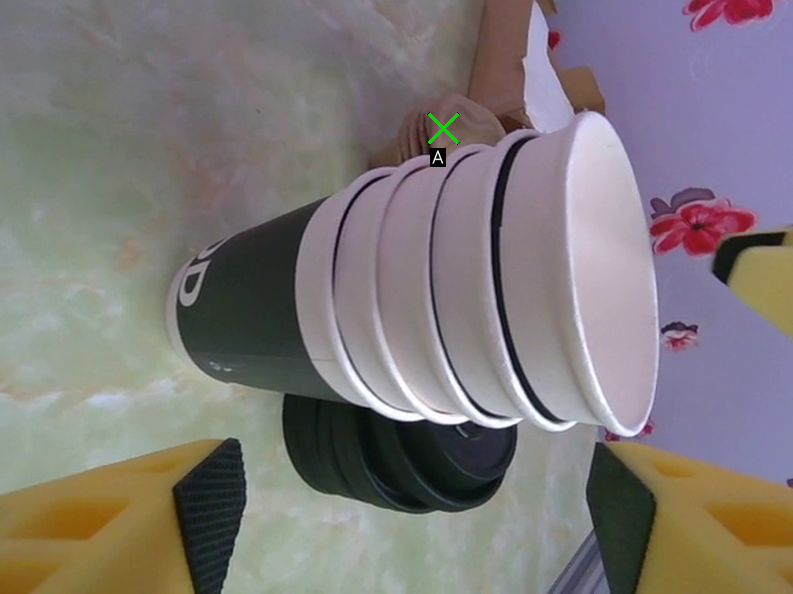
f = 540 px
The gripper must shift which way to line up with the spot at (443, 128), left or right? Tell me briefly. Right, no doubt.
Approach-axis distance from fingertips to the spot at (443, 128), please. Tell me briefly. Around 256 mm to go.
